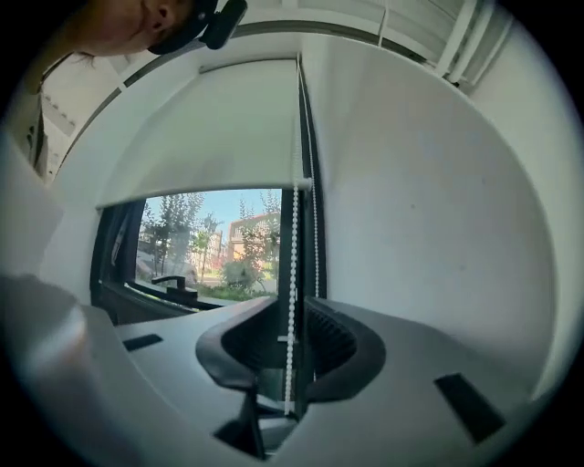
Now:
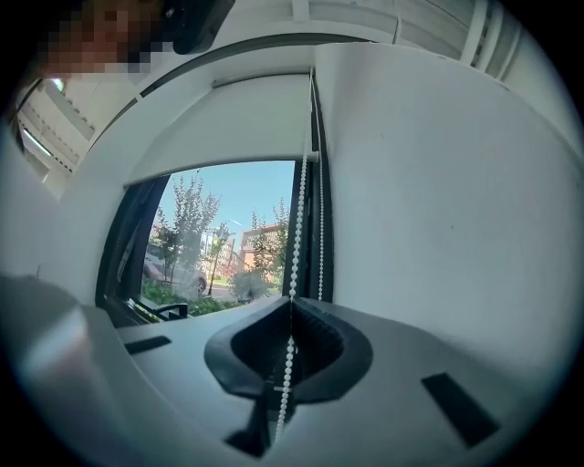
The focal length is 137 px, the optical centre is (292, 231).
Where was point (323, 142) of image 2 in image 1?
[309, 121]
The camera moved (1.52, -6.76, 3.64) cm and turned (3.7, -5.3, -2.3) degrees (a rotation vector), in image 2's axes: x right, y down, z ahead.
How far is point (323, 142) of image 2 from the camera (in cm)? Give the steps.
Match in image 1: (309, 121)
Lens distortion: too large to triangulate
Depth by eye: about 31.6 cm
